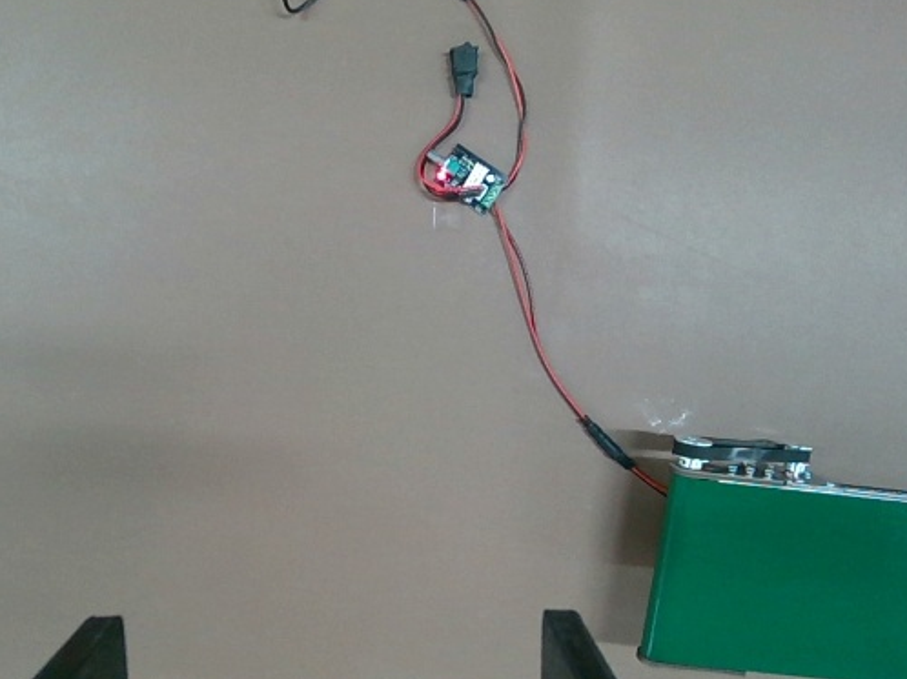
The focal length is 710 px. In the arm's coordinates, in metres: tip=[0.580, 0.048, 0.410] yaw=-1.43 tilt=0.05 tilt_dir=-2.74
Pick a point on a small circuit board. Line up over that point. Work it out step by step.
Small circuit board: at (463, 172)
Where the gripper would land: (363, 369)
Error right in the picture ≈ 0.081 m
Error up in the picture ≈ 0.156 m
Picture right, in the arm's axes = (cos(yaw), sin(yaw)) = (cos(-1.43), sin(-1.43)) = (0.140, -0.990)
Picture up, in the arm's axes = (-sin(yaw), cos(yaw)) = (0.990, 0.140)
Move = error right · picture right + error up · picture up = 0.081 · (0.140, -0.990) + 0.156 · (0.990, 0.140) = (0.166, -0.058) m
Goal = tip + move = (0.580, 0.048) + (0.166, -0.058) = (0.746, -0.010) m
Length of the move = √(0.166² + (-0.058)²) = 0.176 m
Lined up already (within 0.02 m)? 0.176 ≥ 0.02, so no
